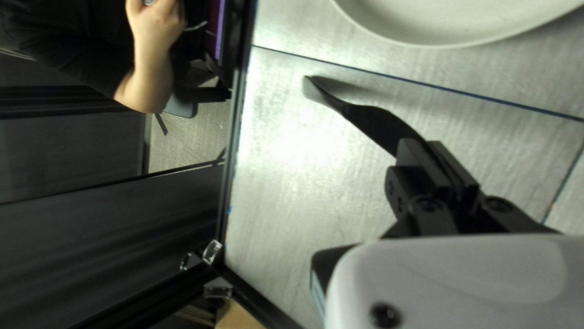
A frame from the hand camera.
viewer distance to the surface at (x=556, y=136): 8.2 in
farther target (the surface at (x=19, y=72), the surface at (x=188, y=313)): the surface at (x=19, y=72)
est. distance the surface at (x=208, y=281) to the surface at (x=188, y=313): 2.7 in
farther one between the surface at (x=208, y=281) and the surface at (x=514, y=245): the surface at (x=208, y=281)
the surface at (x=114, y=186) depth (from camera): 49.9 in
